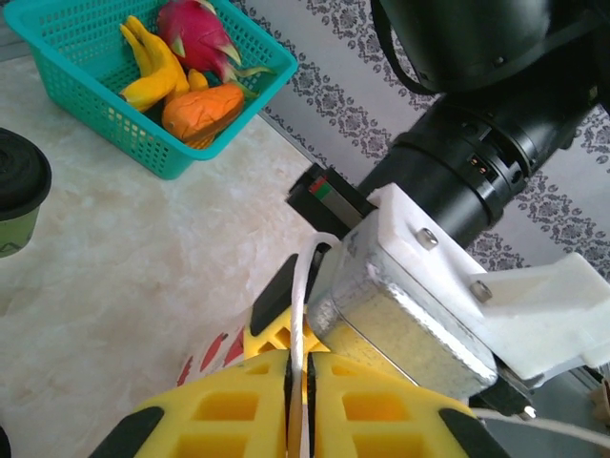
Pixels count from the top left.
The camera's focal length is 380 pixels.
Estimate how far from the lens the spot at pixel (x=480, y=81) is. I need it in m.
Somewhere near 0.137 meters.

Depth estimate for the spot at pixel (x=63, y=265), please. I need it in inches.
15.3 inches.

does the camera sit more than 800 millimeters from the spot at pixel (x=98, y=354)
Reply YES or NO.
NO.

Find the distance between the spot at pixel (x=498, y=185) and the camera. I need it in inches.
It's about 6.1 inches away.

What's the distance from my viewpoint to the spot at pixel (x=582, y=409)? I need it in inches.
Its depth is about 29.1 inches.

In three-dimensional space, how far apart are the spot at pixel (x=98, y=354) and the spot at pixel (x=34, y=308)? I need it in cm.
The distance is about 7.4 centimeters.

